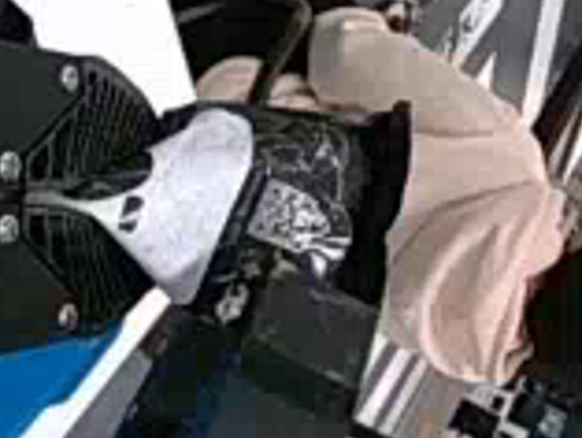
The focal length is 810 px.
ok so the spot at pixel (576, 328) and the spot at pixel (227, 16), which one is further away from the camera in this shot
The spot at pixel (227, 16).

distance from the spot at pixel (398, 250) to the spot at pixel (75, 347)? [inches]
21.4 inches.

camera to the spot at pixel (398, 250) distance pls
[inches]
41.1 inches.

